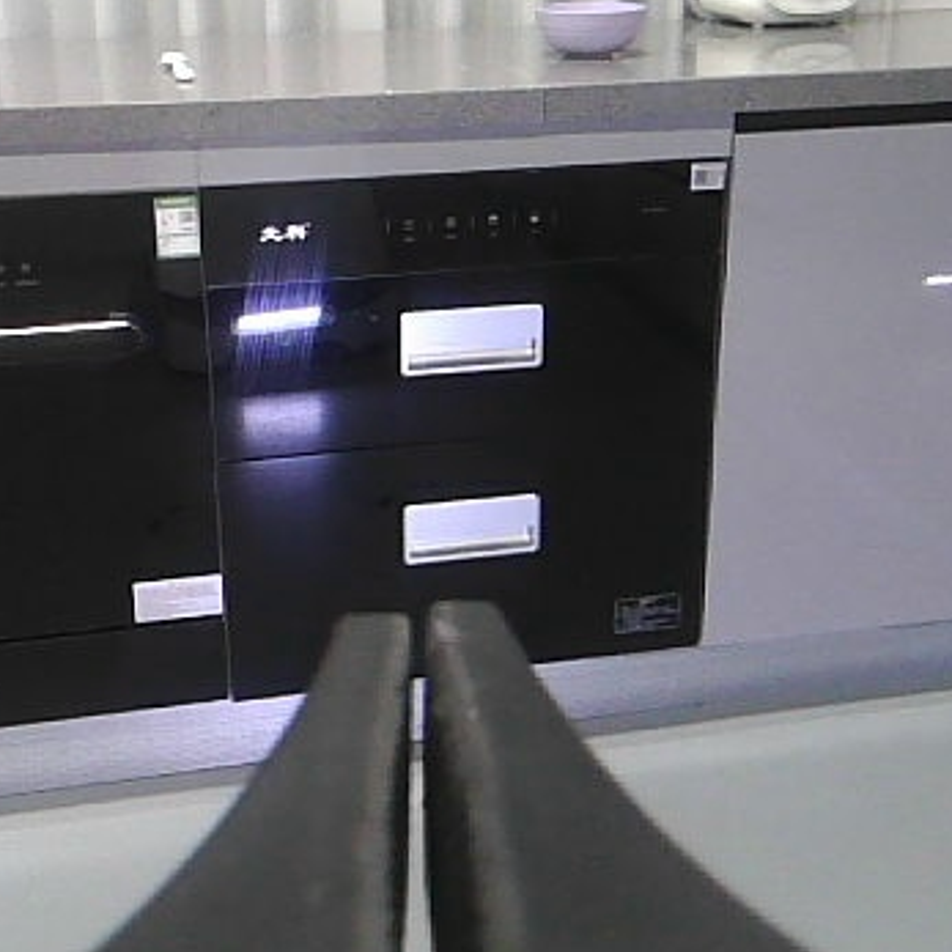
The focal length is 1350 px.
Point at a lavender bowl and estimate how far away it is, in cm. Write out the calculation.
Pixel: (599, 28)
Edge pixels: (541, 28), (640, 28)
Apparent size = 640 − 541 = 99 px
Actual size ≈ 11.5 cm
Distance from the camera = focal length × actual size ÷ apparent size = 1350 × 11.5 ÷ 99 = 156.8 cm
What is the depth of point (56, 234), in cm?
137.3
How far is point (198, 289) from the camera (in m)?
1.420
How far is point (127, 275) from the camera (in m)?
1.400
